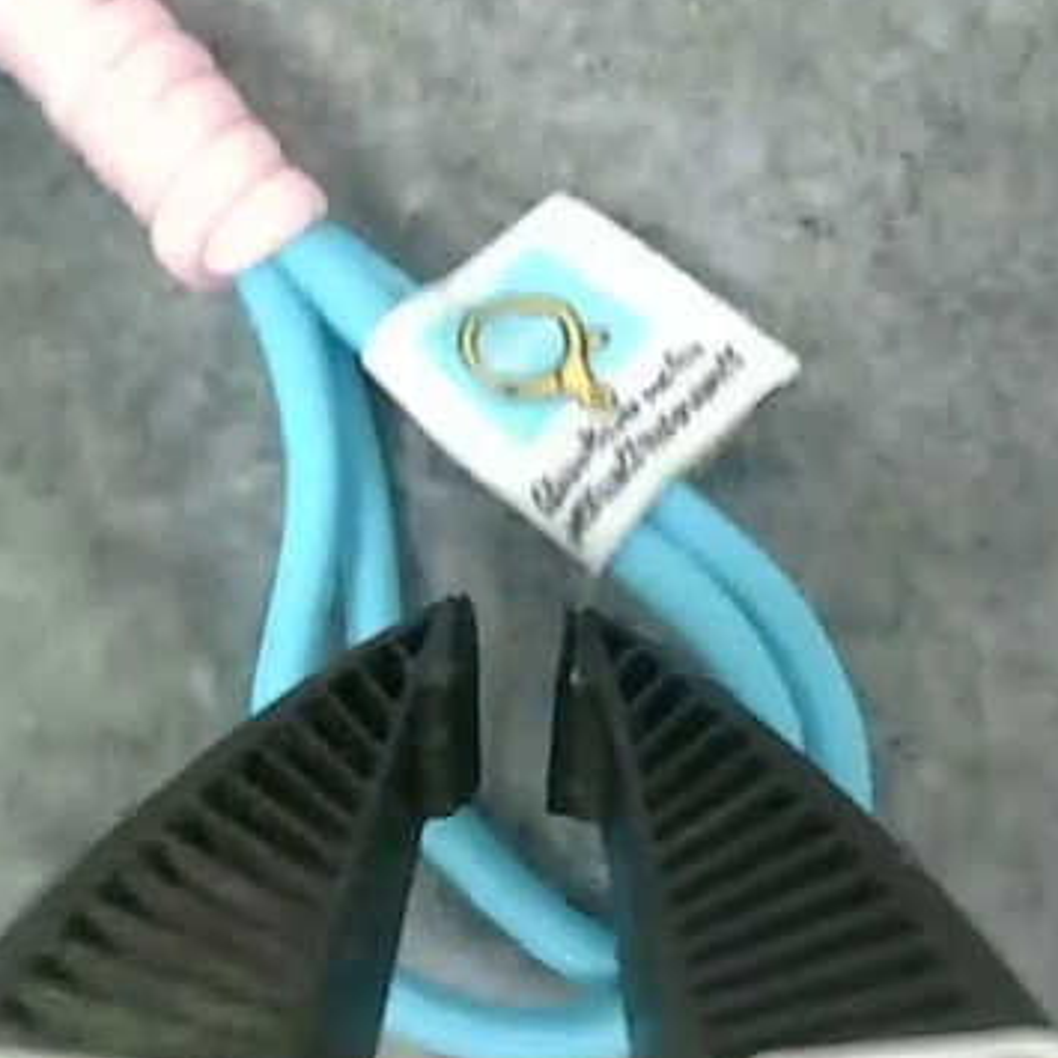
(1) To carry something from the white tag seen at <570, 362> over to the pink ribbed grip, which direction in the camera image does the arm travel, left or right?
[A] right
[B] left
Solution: [B]
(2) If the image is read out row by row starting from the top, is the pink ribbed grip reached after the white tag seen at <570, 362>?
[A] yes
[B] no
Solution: [B]
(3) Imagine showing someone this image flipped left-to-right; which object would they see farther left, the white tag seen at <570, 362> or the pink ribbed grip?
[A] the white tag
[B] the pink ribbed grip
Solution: [A]
